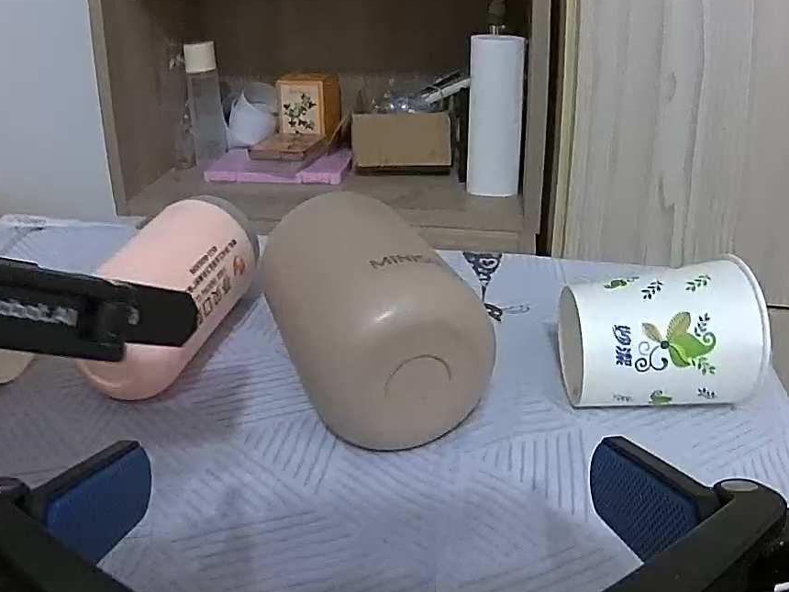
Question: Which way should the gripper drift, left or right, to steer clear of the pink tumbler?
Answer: right

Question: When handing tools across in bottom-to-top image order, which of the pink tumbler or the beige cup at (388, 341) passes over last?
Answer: the pink tumbler

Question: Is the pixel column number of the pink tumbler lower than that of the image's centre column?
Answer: yes

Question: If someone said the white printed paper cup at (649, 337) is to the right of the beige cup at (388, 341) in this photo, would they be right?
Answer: yes

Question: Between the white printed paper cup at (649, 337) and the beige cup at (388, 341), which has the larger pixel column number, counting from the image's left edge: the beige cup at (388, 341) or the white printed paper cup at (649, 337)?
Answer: the white printed paper cup

